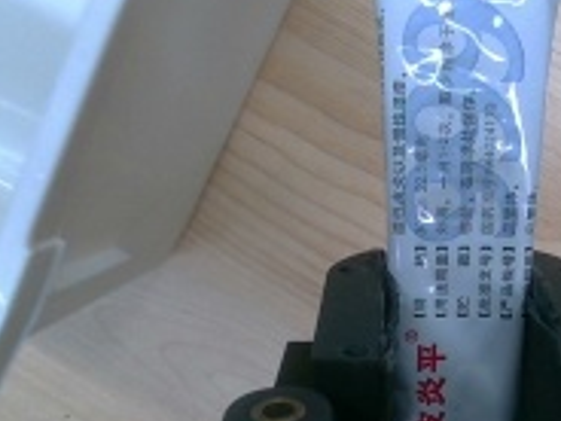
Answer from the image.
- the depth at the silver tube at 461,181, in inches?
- 3.2 in
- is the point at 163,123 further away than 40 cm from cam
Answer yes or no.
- no
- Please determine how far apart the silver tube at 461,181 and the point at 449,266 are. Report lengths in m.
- 0.011 m
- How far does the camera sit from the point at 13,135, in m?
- 0.270 m
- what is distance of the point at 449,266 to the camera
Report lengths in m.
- 0.084 m
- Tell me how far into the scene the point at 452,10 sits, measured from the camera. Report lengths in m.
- 0.079 m
